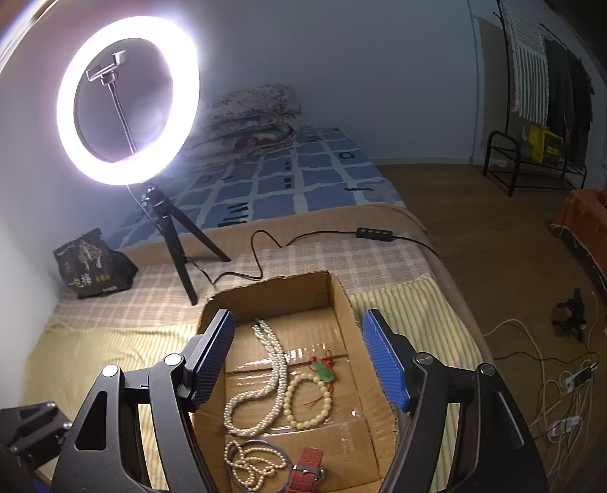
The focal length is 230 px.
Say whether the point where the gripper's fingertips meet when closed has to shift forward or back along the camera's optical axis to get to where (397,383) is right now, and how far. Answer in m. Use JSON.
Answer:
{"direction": "back", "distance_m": 0.061}

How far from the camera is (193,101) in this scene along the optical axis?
0.219m

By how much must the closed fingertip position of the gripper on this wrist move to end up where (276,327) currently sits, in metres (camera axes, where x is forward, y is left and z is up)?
(0.172, 0.030, -0.064)

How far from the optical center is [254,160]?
955 millimetres

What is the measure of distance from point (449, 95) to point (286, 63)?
1157 millimetres

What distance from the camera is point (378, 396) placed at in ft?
0.568

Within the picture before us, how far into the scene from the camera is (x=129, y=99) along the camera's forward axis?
0.199 meters

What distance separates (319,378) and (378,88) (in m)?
1.608

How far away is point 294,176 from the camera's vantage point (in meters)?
0.744

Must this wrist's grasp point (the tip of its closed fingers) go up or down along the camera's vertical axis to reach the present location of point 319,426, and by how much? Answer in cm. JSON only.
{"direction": "down", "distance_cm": 14.7}

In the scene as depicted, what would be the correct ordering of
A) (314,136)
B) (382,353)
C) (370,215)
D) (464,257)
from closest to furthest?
1. (382,353)
2. (370,215)
3. (464,257)
4. (314,136)

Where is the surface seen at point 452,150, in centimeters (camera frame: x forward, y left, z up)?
(140.5, -119.9, 79.4)

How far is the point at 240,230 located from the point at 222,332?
0.427m

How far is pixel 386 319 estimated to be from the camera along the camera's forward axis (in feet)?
0.928

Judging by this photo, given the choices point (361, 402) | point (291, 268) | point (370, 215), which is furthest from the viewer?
point (370, 215)

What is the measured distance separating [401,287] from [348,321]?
11.8 centimetres

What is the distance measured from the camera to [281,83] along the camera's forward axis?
1.170m

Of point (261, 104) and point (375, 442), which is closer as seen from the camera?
point (375, 442)

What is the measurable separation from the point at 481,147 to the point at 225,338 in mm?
2167

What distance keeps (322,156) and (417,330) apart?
2.580 feet

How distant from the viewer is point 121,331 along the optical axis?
323mm

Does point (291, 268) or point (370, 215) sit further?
point (370, 215)

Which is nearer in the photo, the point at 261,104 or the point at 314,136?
the point at 261,104

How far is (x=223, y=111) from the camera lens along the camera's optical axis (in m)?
0.833

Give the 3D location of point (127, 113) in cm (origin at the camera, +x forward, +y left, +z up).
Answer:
(21.1, 23.4, 18.9)

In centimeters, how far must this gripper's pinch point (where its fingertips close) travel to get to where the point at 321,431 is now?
16.3

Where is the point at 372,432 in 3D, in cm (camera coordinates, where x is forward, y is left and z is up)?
(17.4, -7.4, -18.2)
